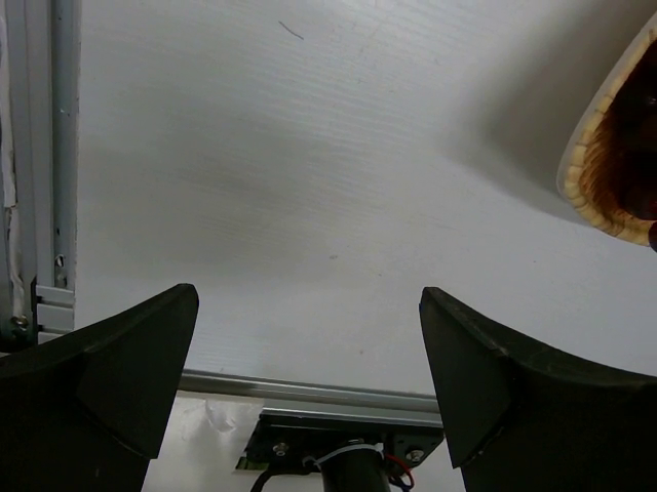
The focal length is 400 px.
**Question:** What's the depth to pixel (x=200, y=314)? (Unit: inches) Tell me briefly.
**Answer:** Its depth is about 11.2in.

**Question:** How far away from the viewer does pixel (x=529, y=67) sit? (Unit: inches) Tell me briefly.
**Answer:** 8.1in or so.

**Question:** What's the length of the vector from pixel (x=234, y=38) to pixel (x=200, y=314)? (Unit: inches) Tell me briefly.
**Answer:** They're about 7.1in apart.

